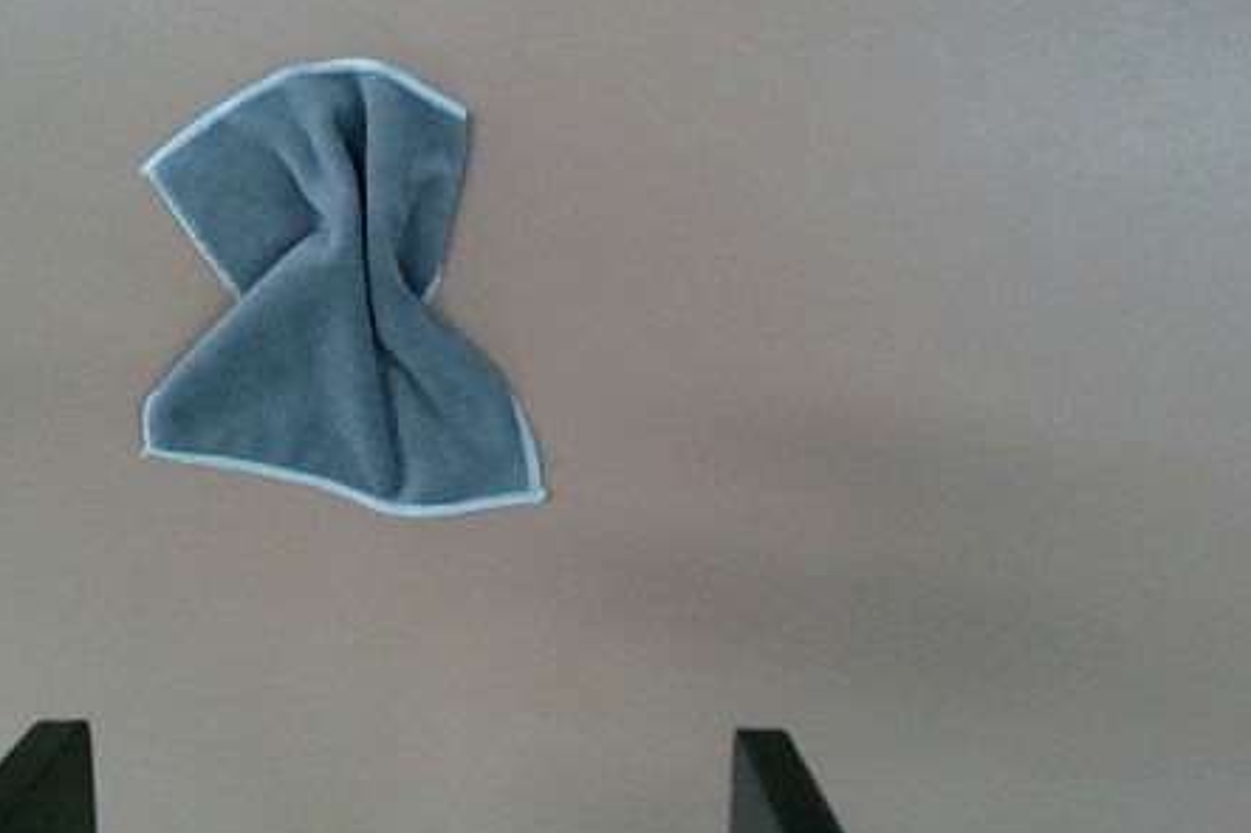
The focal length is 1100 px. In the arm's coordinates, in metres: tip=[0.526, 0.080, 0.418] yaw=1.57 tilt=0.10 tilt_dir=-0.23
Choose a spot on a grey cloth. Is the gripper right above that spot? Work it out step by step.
Grey cloth: at (314, 187)
Spot straight below the gripper: (485, 297)
Gap right in the picture ≈ -0.084 m
Gap up in the picture ≈ 0.059 m
Picture right, in the arm's axes = (cos(yaw), sin(yaw)) = (cos(1.57), sin(1.57)) = (0.001, 1.000)
Picture up, in the arm's axes = (-sin(yaw), cos(yaw)) = (-1.000, 0.001)
Move = gap right × picture right + gap up × picture up = -0.084 × (0.001, 1.000) + 0.059 × (-1.000, 0.001) = (-0.059, -0.084) m
Target = tip + move = (0.526, 0.080) + (-0.059, -0.084) = (0.467, -0.004) m
Length of the move = √((-0.059)² + (-0.084)²) = 0.103 m
Lined up (within 0.02 m)? 0.103 ≥ 0.02, so no
